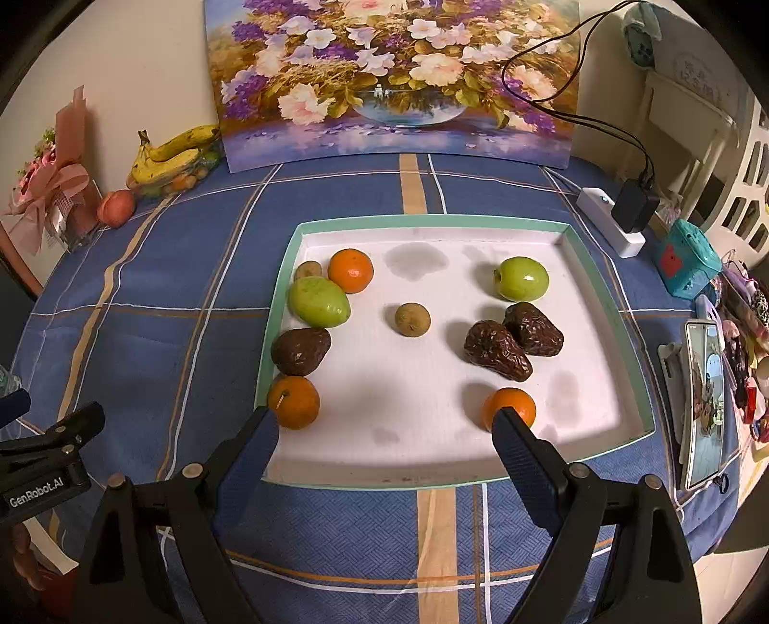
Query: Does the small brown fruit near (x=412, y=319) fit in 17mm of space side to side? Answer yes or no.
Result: no
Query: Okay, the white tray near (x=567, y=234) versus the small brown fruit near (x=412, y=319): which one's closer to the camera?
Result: the small brown fruit
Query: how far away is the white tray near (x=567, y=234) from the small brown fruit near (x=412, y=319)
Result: approximately 210mm
